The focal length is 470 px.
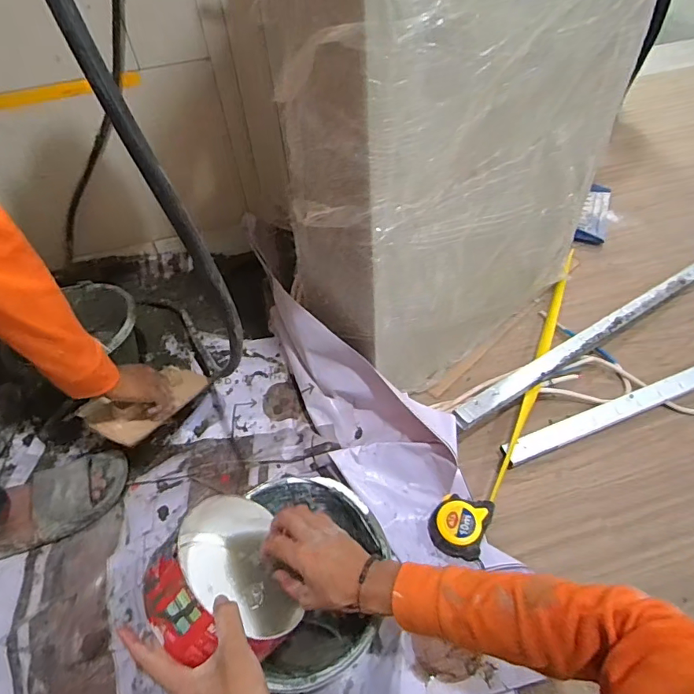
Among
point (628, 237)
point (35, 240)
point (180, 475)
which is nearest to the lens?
point (180, 475)

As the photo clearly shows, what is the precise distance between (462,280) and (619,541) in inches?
19.57

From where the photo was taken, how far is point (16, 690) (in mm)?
663

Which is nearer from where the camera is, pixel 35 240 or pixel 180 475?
pixel 180 475

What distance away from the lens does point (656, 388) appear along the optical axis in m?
0.908

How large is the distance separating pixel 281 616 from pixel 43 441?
0.673 meters

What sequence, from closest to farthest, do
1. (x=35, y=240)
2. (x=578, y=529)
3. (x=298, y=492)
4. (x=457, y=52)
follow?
(x=457, y=52)
(x=298, y=492)
(x=578, y=529)
(x=35, y=240)

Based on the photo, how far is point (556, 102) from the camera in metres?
0.698

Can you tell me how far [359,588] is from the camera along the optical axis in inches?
19.50

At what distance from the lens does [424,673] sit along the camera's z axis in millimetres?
648

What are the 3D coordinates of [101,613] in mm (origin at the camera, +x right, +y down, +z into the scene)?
(-380, 411, 724)

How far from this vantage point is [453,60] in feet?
1.611

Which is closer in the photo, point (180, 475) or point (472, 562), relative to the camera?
point (472, 562)

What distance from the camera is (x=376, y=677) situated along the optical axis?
62.5 cm

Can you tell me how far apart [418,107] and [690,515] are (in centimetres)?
77.8

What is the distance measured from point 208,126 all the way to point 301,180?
0.545 meters

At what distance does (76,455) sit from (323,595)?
0.679 metres

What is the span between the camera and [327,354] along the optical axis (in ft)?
2.859

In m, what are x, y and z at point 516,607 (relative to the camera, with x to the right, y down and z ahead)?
(0.151, 0.233, 0.418)

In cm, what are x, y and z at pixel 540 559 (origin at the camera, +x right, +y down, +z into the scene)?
(30.5, 33.6, 73.9)

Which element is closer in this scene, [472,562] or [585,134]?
[472,562]

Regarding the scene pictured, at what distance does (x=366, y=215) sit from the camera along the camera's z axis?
61.2cm

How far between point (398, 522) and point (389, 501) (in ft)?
0.116
